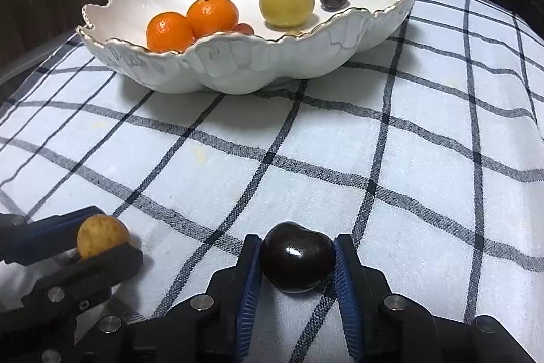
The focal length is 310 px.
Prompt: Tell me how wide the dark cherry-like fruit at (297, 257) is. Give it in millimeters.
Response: 28 millimeters

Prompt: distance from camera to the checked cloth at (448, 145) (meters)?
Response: 0.165 meters

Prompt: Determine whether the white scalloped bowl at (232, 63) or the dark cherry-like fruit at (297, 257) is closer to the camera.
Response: The dark cherry-like fruit

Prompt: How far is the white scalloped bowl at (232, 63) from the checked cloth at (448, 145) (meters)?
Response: 0.127 meters

